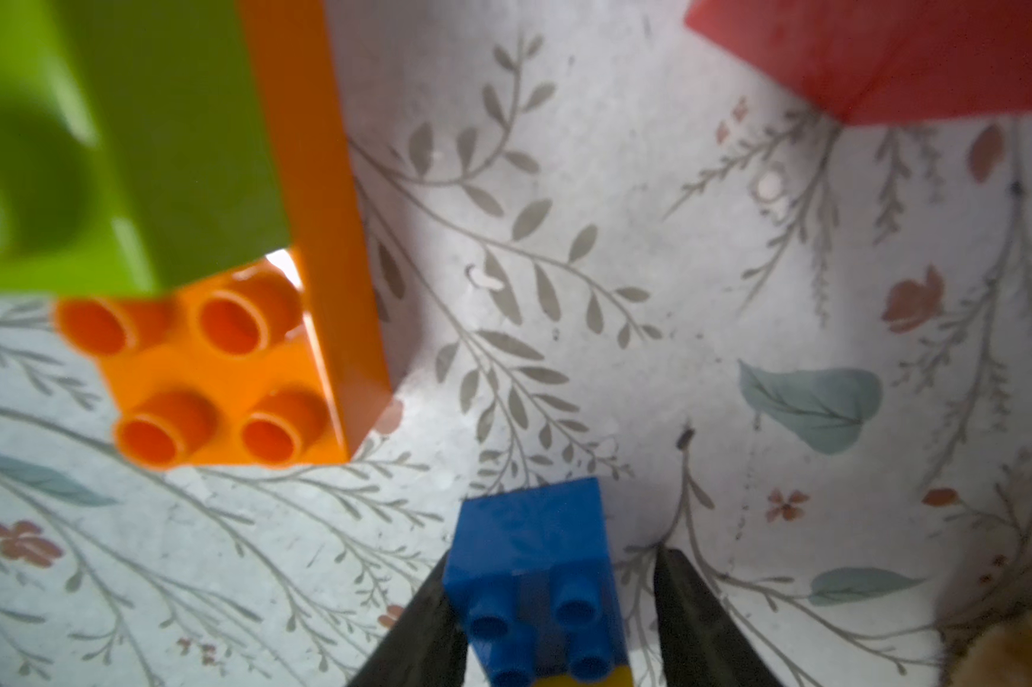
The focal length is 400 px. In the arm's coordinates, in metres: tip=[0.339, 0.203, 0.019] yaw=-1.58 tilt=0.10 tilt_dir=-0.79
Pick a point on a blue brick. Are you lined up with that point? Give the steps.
Blue brick: pixel (529, 541)
Spot straight below the gripper: (565, 556)
Gap right in the image ~ -0.008 m
Gap up in the image ~ 0.022 m
Image right, in the arm's axes = (cos(yaw), sin(yaw)) = (cos(-1.58), sin(-1.58)) = (-0.009, -1.000)
Image up, in the arm's axes = (-sin(yaw), cos(yaw)) = (1.000, -0.009)
Move = gap right * image right + gap up * image up = -0.008 * (-0.009, -1.000) + 0.022 * (1.000, -0.009) = (0.022, 0.008) m
Target = tip + move = (0.339, 0.203) + (0.022, 0.008) = (0.361, 0.211) m
Length of the move = sqrt(0.022**2 + 0.008**2) = 0.023 m
Lined up (within 0.02 m)? 0.023 >= 0.02, so no
